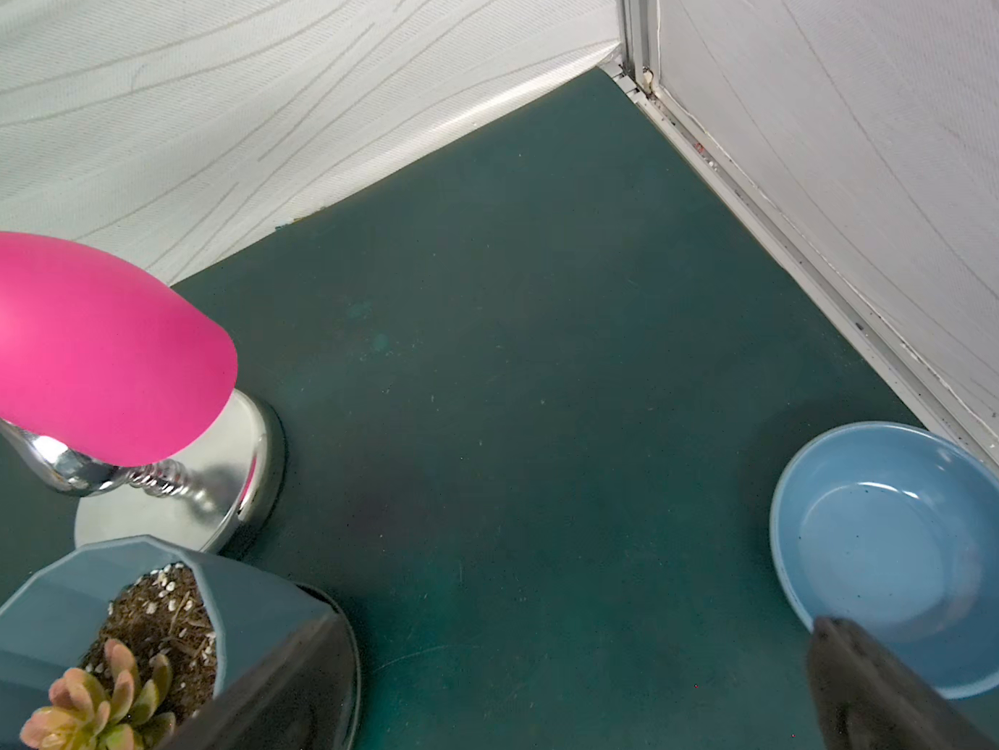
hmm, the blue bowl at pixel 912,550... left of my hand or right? right
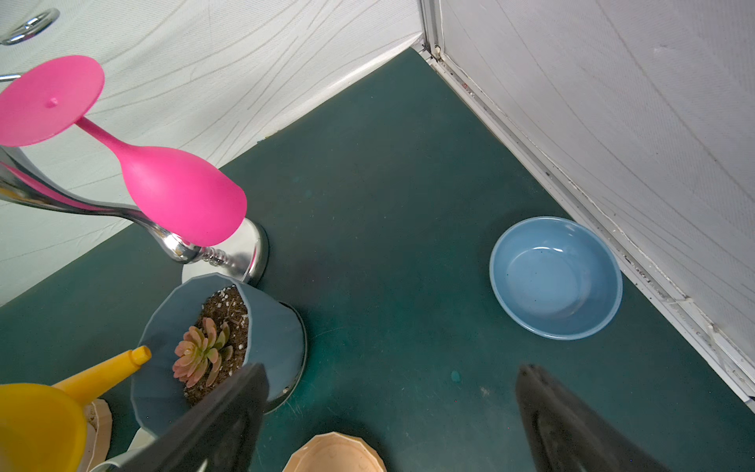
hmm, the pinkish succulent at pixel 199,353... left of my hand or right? left
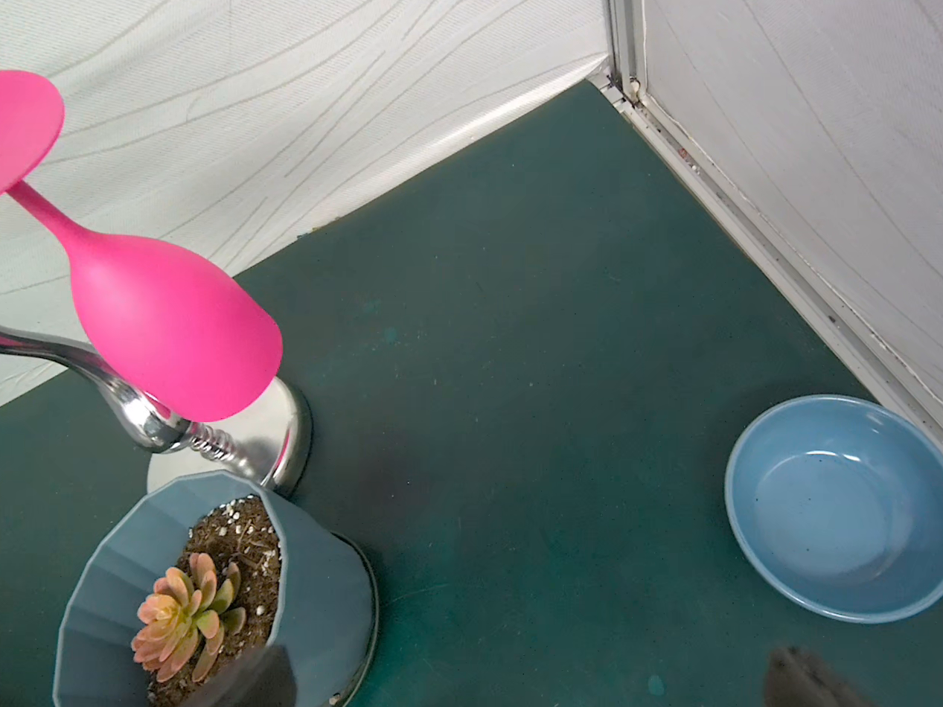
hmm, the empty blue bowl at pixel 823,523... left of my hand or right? right
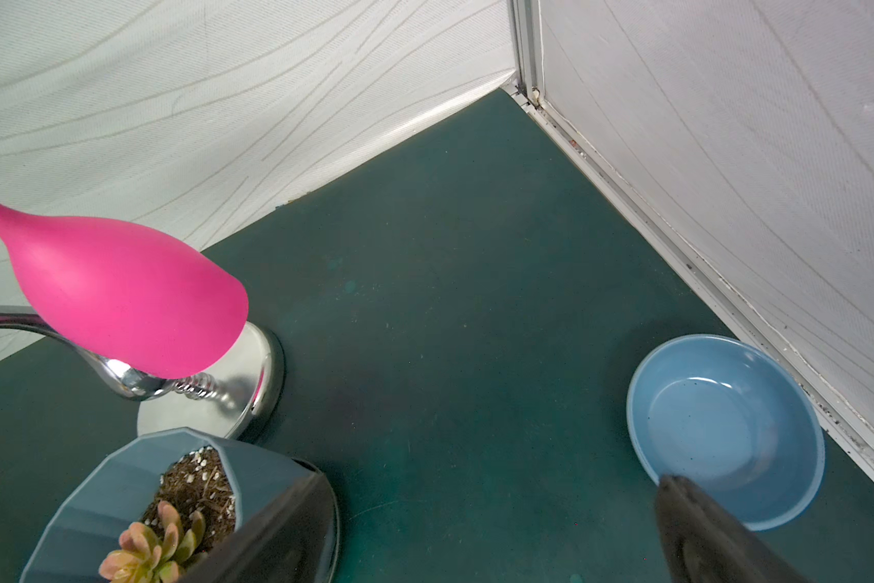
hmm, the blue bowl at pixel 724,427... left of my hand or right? right
